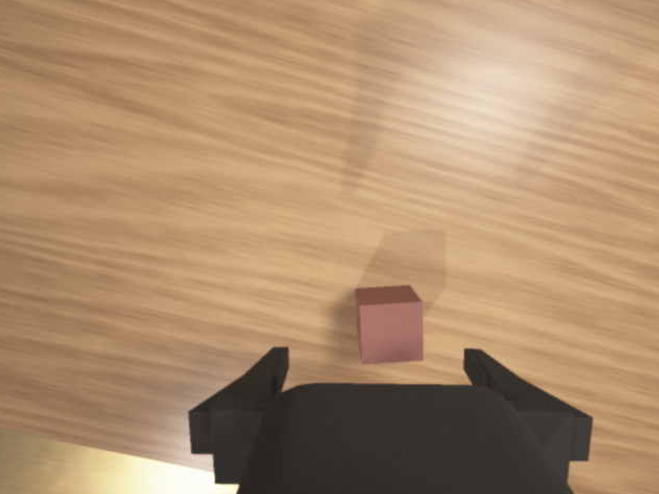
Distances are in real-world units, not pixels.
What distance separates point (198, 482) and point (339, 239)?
6.26 inches

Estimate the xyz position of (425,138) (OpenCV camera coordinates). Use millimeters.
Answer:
(47, -52, 206)

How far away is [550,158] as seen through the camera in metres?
0.209

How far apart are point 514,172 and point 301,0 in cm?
13.0

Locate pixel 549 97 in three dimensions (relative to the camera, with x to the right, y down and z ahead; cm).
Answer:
(10.6, -7.2, 20.4)

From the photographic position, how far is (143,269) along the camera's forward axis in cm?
21.6

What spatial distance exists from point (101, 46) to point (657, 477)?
0.373m

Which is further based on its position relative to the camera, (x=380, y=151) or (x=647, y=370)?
(x=647, y=370)

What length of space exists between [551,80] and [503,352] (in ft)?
0.457

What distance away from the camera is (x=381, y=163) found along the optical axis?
20.8cm

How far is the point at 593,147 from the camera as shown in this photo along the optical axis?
0.208 metres

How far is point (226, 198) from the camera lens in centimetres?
21.0

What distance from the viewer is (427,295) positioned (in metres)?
0.221

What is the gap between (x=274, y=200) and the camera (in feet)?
0.691

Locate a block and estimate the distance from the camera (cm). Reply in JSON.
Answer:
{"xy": [389, 324], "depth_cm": 19.3}

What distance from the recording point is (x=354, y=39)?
0.648ft
